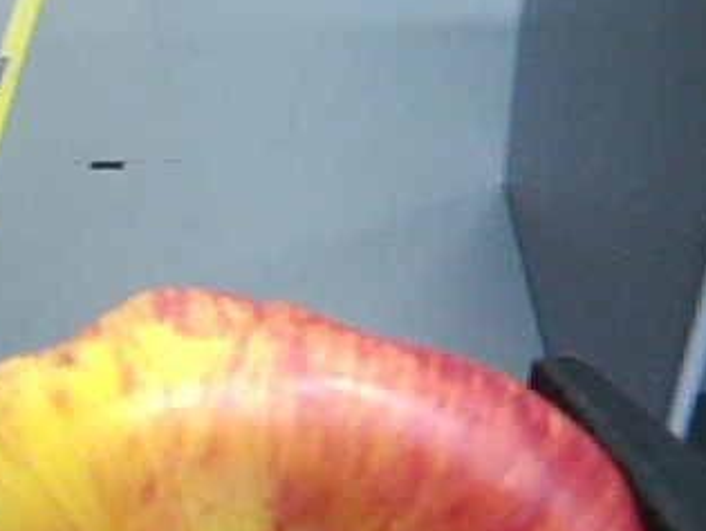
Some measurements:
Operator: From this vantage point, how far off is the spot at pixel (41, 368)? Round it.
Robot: 4 in.
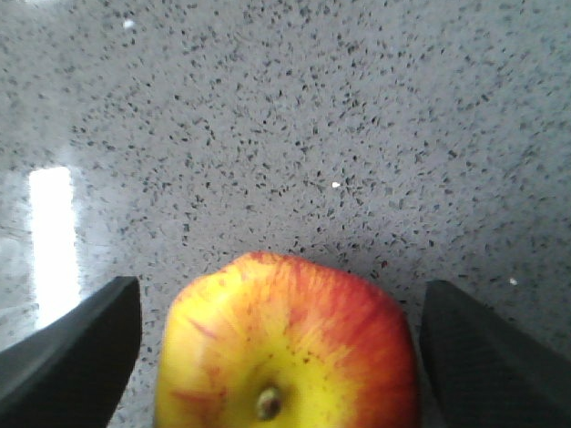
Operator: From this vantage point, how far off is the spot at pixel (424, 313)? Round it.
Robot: 5 in.
